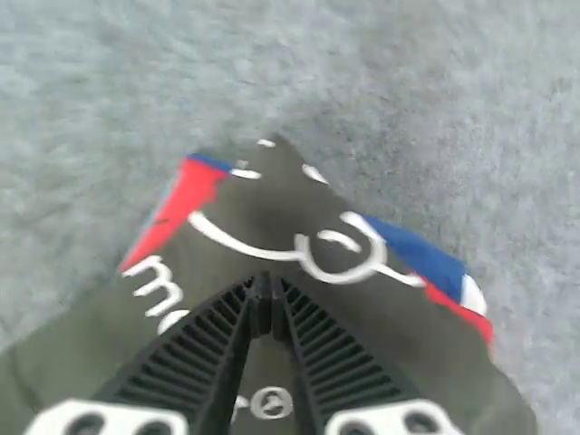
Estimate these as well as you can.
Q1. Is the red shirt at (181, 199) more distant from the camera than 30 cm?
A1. No.

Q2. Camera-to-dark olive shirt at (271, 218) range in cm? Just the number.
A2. 15.4

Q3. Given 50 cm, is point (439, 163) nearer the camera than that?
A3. Yes.

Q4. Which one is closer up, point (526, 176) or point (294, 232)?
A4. point (294, 232)

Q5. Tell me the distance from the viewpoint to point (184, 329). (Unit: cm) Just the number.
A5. 10.1

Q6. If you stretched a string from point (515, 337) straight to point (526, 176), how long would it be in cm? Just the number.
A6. 10.7

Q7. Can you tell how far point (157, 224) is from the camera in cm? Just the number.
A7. 16.2

